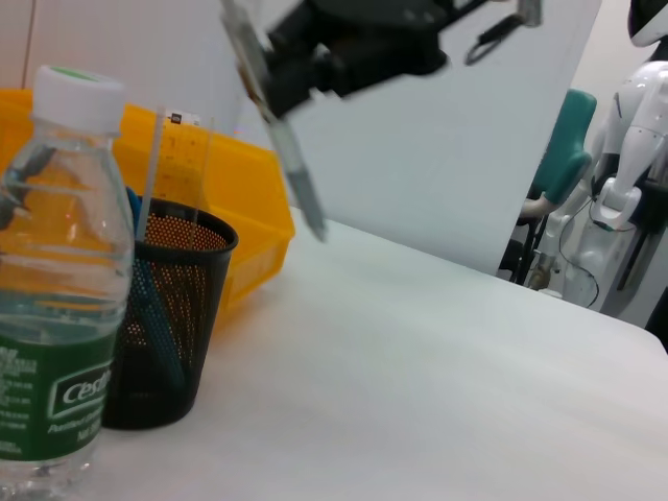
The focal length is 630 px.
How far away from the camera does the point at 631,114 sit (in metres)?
1.947

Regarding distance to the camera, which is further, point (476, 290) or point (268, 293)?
point (476, 290)

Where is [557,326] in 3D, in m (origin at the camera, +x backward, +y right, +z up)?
(-0.689, 0.249, -0.079)

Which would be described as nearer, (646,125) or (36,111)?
(36,111)

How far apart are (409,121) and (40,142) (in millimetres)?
636

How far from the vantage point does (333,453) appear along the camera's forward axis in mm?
362

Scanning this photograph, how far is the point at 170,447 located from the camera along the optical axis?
1.083 feet

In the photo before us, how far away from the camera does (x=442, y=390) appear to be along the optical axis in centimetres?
47.2

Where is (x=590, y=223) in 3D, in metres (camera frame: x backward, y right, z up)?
(-1.808, 0.743, 0.082)

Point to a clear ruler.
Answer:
[172,157]

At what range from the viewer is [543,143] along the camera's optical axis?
0.782 m

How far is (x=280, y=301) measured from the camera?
0.547 metres

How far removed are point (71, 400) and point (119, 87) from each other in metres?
0.124

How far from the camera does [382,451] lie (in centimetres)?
37.8

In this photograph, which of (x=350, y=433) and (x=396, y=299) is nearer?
(x=350, y=433)

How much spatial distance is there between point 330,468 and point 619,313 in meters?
1.890

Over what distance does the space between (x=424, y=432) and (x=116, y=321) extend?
0.229 metres

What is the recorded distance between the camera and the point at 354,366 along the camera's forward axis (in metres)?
0.470
